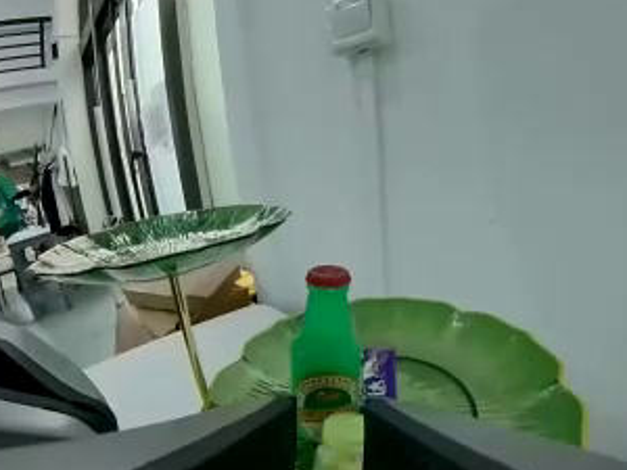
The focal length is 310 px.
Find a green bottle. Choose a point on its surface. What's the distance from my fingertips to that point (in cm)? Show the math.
Where the fingertips would meet: at (313, 399), depth ≈ 10.7 cm
Green bottle: at (327, 356), depth ≈ 14.3 cm
Forward = object depth - fingertip depth = 14.3 - 10.7 = 3.6 cm
Right of the fingertips ≈ 0.4 cm
Down from the fingertips ≈ -0.4 cm
Distance = √(forward² + right² + down²) = √(3.6² + 0.4² + (-0.4)²) = 3.6 cm
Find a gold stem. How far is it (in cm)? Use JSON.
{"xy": [178, 295], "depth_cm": 21.4}
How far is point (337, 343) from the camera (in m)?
0.14
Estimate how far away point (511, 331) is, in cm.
19.9
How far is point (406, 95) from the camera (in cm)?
40.9
